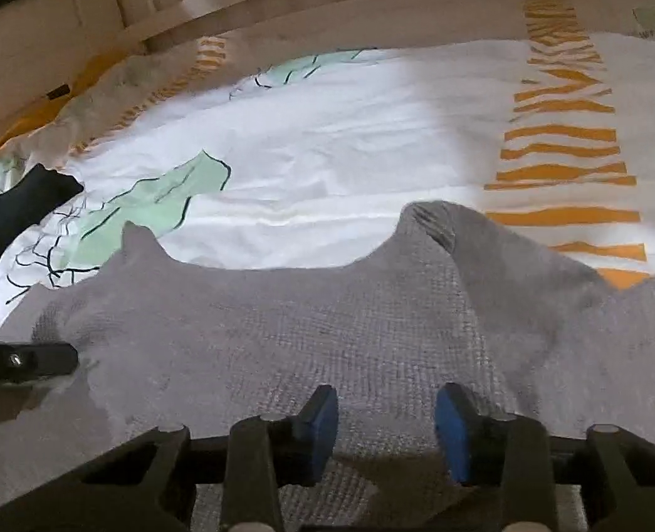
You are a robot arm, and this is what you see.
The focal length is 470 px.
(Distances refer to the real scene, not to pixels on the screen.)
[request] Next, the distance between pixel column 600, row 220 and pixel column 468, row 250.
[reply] About 10.7 cm, straight-line.
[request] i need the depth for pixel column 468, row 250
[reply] About 19.4 cm.
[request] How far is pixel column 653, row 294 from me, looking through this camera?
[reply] It's 15.8 cm away.
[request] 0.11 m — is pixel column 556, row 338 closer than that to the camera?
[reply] No
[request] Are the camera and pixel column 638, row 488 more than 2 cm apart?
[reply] Yes
